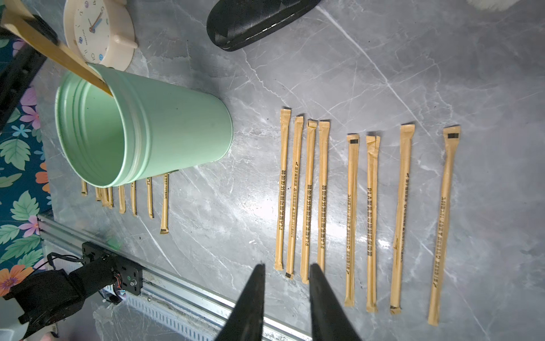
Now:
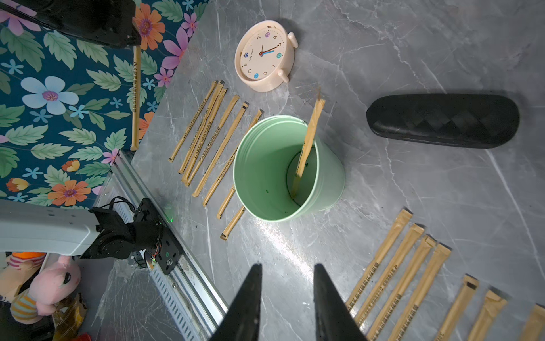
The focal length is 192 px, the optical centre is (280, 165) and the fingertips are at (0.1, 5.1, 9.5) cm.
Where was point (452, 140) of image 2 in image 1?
[279, 13]
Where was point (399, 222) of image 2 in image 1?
[284, 123]
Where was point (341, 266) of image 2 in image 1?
[261, 191]
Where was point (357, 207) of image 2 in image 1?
[249, 132]
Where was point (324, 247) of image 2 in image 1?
[242, 185]
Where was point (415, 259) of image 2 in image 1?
[308, 147]
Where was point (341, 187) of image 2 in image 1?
[229, 122]
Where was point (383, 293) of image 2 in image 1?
[299, 193]
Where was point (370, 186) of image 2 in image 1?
[250, 105]
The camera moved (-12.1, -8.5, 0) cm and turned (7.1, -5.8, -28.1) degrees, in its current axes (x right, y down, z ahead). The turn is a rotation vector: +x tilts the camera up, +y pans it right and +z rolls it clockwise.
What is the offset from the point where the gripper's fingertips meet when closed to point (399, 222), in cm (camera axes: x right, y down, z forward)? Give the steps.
Same point in image 1: (284, 123)
Lens distortion: small
With the camera's turn undone = (284, 123) rotated by (-7.1, 5.8, 28.1) degrees = (316, 158)
Shift in x = 316 - 399 = -83 px
Pixels from centre = 316 - 280 = 36 px
Depth = (focal length * move right - pixels from centre * move ahead) / shift = (192 * (-12.1) - 36 * 0) / (-83) = (-2323.2 - 0) / (-83) = -2323.2 / (-83) = 28.0 cm
Right of the camera ~ 17.3 cm
Down from the camera ~ 7.8 cm
Offset = (right, down, depth) - fingertips = (17.3, 7.8, 28.0) - (0.1, 5.1, 9.5) = (17.2, 2.7, 18.5) cm
If I closed now, would that point be between the fingertips? no
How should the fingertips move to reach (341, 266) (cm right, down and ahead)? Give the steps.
Same point in image 1: (261, 191)
Lens distortion: small
With the camera's turn undone = (261, 191) rotated by (-7.1, 5.8, 28.1) degrees = (264, 207)
Shift in x = 264 - 341 = -77 px
Pixels from centre = 264 - 280 = -16 px
Depth = (focal length * move right - pixels from centre * move ahead) / shift = (192 * (-12.1) - (-16) * 0) / (-77) = (-2323.2 - 0) / (-77) = -2323.2 / (-77) = 30.2 cm
Right of the camera ~ 9.6 cm
Down from the camera ~ 14.7 cm
Offset = (right, down, depth) - fingertips = (9.6, 14.7, 30.2) - (0.1, 5.1, 9.5) = (9.5, 9.6, 20.7) cm
If I closed now, would that point be between the fingertips? no
